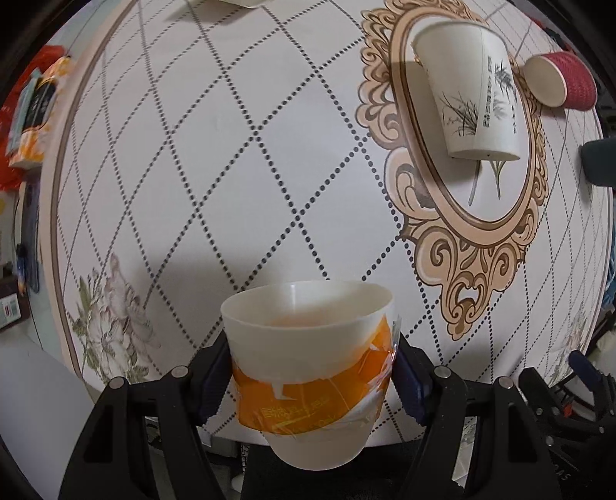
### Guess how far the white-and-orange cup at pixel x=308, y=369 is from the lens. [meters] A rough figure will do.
About 0.07m.

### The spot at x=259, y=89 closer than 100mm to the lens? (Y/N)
N.

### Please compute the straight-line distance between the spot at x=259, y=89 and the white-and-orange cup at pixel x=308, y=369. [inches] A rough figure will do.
About 7in.

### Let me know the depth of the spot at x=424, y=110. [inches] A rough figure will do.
About 5in.

